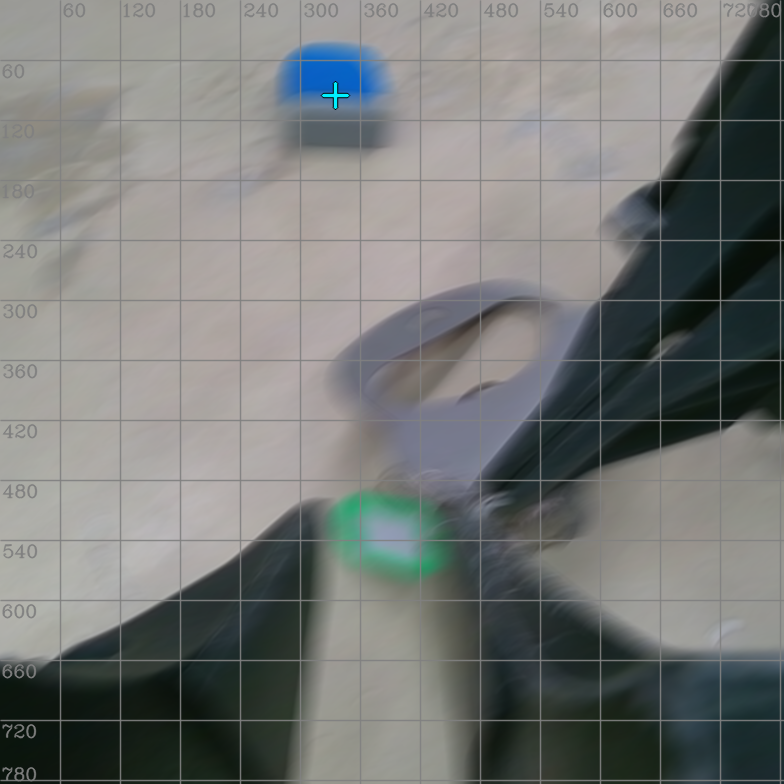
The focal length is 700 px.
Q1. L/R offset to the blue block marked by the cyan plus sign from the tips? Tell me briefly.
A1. Should be 3.1cm left.

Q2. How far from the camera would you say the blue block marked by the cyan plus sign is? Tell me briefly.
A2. Somewhere near 31.2cm.

